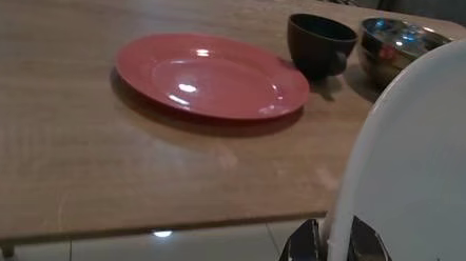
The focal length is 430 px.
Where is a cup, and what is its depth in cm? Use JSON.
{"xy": [323, 42], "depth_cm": 51.7}
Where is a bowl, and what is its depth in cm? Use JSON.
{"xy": [390, 42], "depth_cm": 55.8}
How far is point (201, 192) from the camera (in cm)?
31.2
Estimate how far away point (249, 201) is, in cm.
31.7
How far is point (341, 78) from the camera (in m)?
0.545
